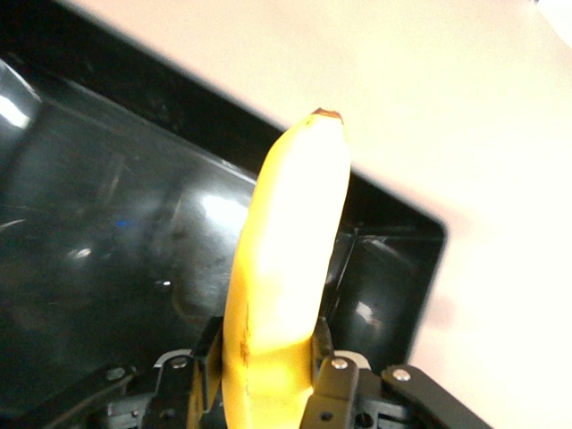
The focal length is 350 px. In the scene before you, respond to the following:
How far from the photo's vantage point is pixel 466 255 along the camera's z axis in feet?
1.306

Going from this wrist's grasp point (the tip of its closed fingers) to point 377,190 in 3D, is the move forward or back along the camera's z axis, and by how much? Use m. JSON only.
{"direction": "forward", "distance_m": 0.069}

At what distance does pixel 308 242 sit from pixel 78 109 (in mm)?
210

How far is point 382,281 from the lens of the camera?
0.287 m

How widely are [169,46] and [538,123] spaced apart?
0.459m

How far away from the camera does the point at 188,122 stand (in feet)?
0.773

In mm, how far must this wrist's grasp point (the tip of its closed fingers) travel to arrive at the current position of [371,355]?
138

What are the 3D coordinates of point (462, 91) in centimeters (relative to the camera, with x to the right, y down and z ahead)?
(19.9, -14.5, 39.4)

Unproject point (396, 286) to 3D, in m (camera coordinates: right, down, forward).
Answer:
(0.086, 0.054, 0.275)

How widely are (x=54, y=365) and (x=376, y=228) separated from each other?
0.876 feet

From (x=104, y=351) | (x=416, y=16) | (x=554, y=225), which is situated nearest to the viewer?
(x=104, y=351)

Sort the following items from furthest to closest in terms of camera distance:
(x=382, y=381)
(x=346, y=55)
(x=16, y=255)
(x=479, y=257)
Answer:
(x=479, y=257), (x=346, y=55), (x=16, y=255), (x=382, y=381)

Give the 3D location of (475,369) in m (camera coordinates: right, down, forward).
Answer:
(0.220, 0.179, 0.405)

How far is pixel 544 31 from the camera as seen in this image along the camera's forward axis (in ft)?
1.485

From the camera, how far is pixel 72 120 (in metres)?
0.239

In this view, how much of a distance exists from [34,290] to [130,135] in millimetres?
125

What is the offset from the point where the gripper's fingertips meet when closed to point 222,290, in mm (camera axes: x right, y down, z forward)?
(-44, -4, 118)

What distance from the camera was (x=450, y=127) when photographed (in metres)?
0.386

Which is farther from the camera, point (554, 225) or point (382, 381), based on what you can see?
point (554, 225)

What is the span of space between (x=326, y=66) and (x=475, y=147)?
0.210 m

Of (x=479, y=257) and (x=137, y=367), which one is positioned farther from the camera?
(x=479, y=257)

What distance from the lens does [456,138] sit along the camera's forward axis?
0.390 meters

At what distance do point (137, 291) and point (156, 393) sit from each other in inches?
6.99

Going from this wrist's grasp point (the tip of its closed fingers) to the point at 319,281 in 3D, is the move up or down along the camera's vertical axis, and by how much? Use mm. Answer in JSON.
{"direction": "up", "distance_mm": 38}

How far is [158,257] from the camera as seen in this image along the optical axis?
263mm

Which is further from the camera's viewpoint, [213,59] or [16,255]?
[213,59]

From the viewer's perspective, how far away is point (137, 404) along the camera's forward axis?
0.105 m
